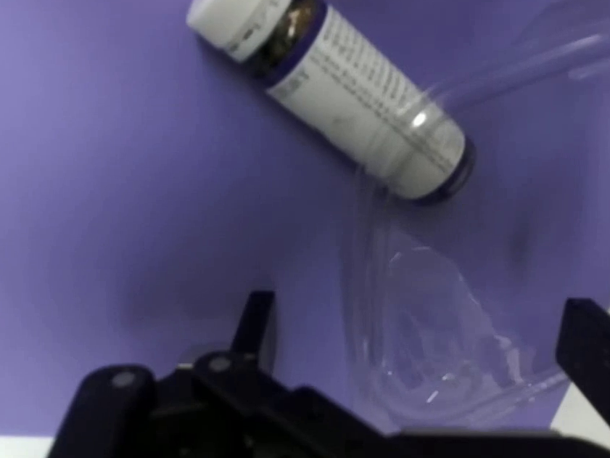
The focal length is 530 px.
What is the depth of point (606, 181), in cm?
20.5
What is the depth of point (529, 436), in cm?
9.8
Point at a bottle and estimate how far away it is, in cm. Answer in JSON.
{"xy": [316, 65], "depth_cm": 11.7}
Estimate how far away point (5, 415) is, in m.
0.139
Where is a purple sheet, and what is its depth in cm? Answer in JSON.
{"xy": [94, 189], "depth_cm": 12.8}
